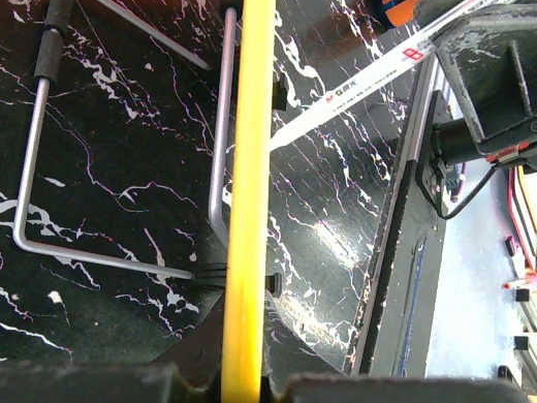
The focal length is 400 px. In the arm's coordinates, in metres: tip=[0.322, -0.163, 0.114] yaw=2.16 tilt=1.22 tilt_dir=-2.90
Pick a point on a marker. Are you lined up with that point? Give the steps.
Marker: pixel (416, 48)
Going straight down, the gripper lands at: (114, 310)
Error right in the picture ≈ 0.041 m
Error up in the picture ≈ 0.101 m
Picture right, in the arm's axes = (cos(yaw), sin(yaw)) = (cos(2.16), sin(2.16)) = (-0.556, 0.831)
Picture up, in the arm's axes = (-sin(yaw), cos(yaw)) = (-0.831, -0.556)
Move = error right * picture right + error up * picture up = 0.041 * (-0.556, 0.831) + 0.101 * (-0.831, -0.556) = (-0.107, -0.022) m
New position = tip + move = (0.322, -0.163) + (-0.107, -0.022) = (0.215, -0.185) m
Length of the move = sqrt((-0.107)^2 + (-0.022)^2) = 0.109 m
Lined up (within 0.02 m)? 0.109 >= 0.02, so no
